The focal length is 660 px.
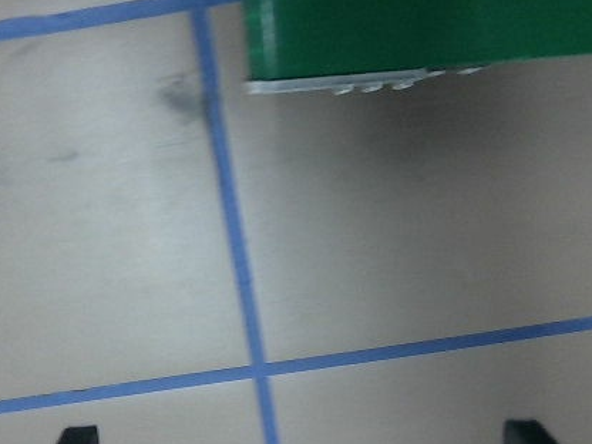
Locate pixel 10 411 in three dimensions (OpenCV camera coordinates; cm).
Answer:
(-19.0, 12.7, 43.0)

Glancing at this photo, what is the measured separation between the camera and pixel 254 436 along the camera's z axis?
0.456 m

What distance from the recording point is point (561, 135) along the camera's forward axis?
0.404 m

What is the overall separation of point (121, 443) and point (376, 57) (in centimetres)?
31.0

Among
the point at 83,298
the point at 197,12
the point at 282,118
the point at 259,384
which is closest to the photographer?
the point at 197,12

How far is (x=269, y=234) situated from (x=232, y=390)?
11.4cm

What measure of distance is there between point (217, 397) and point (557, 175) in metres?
0.259

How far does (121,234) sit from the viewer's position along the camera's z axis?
0.395 meters

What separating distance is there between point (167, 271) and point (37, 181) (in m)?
0.095

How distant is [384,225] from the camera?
412 millimetres

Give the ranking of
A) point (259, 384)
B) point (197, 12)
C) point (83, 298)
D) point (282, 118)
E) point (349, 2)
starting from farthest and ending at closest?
point (259, 384), point (83, 298), point (282, 118), point (197, 12), point (349, 2)

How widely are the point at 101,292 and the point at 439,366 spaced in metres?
0.227

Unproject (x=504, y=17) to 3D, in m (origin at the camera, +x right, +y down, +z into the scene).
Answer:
(0.095, -0.093, 0.306)

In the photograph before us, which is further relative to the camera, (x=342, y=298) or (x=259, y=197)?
(x=342, y=298)

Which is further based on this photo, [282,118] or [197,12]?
[282,118]

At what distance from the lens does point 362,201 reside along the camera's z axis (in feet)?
1.329

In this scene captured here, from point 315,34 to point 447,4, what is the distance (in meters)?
0.061

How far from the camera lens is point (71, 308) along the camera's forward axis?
409 mm

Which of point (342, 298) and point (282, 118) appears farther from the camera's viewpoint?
point (342, 298)

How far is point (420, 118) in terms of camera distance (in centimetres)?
39.1

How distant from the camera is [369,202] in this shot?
0.406 m

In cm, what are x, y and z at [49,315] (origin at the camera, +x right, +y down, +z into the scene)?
(-15.6, 5.9, 40.9)

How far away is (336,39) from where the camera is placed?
300mm
